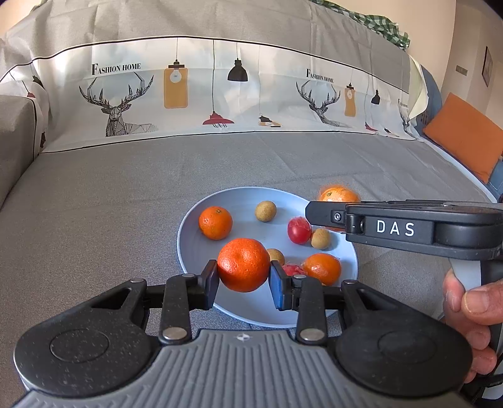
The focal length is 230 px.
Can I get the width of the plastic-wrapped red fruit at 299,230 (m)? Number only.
0.029
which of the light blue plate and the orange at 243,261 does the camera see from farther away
light blue plate
